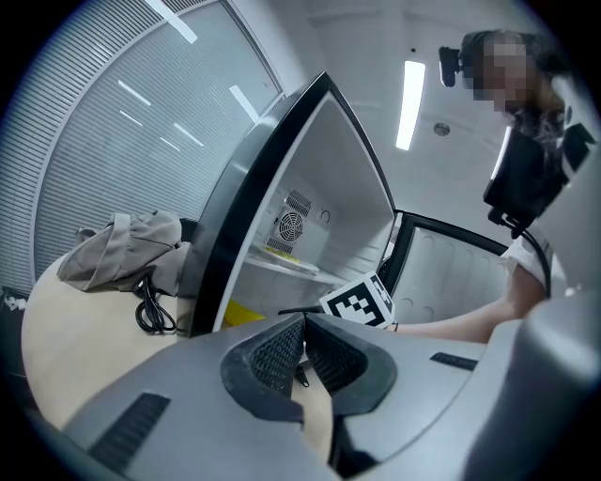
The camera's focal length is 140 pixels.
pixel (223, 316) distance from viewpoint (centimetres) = 11.7
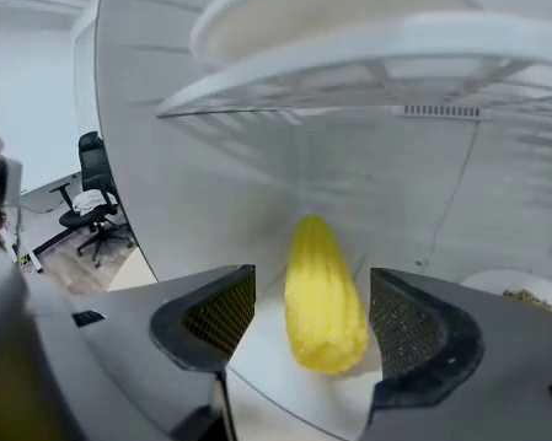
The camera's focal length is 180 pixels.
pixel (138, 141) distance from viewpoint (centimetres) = 10.7
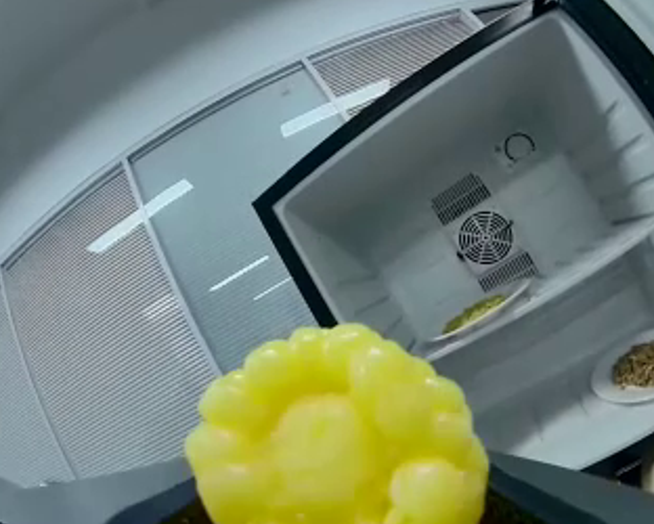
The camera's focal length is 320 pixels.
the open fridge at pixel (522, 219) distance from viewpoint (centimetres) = 41.6
